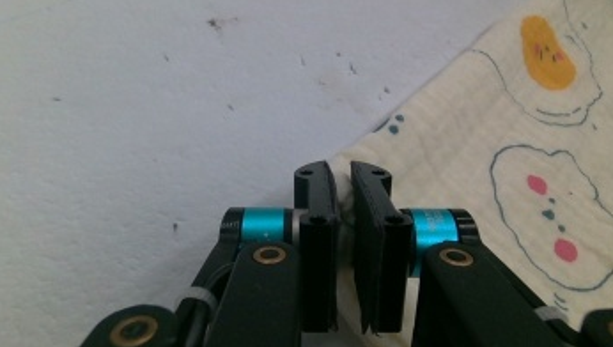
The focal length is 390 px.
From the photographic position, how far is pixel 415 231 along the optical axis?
8.1 cm

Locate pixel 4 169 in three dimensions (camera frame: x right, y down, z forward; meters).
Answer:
(-0.086, -0.001, 0.107)

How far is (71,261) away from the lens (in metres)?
0.10

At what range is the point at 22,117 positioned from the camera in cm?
11.6

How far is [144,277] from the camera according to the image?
10.0 cm

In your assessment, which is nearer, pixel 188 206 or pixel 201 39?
pixel 188 206

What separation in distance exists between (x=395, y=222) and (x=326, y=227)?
0.01 m

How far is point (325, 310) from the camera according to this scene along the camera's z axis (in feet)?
0.26

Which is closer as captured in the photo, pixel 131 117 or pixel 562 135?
pixel 131 117

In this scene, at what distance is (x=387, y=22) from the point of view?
0.597ft

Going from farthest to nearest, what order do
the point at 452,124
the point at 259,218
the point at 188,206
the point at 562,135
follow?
1. the point at 562,135
2. the point at 452,124
3. the point at 188,206
4. the point at 259,218

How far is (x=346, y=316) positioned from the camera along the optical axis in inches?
3.51

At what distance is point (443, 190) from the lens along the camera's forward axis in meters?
0.12

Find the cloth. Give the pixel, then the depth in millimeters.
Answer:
[546, 140], 158 millimeters

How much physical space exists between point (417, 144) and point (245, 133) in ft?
0.19

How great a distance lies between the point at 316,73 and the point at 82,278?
107 mm

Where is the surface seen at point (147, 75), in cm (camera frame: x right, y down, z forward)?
(-5.6, -3.5, 13.5)

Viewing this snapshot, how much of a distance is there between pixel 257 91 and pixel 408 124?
0.06 m
